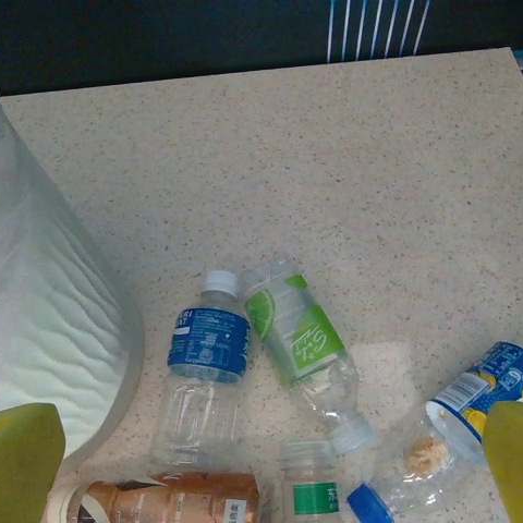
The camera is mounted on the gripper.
Taking its longest dimension, the blue-labelled bottle at <194, 436> measures about 156 mm.
The breadth of the blue-labelled bottle at <194, 436> is about 60 mm.
